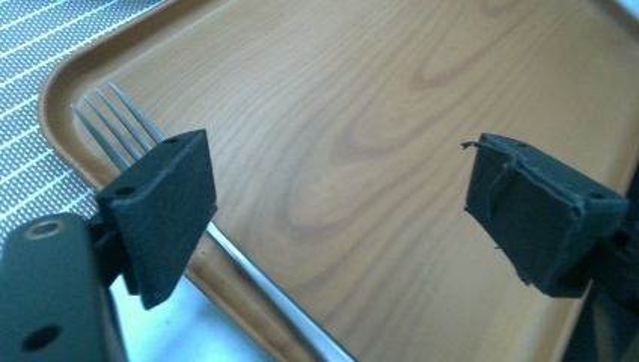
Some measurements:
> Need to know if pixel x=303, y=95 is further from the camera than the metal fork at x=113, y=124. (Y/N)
Y
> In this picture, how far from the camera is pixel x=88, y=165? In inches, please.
about 5.5 inches
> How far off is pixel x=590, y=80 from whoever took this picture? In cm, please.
about 25.1 centimeters
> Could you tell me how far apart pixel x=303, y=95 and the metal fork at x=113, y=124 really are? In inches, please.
about 3.7 inches
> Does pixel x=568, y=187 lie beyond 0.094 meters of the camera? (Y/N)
N
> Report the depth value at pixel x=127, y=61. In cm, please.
about 16.0 centimeters
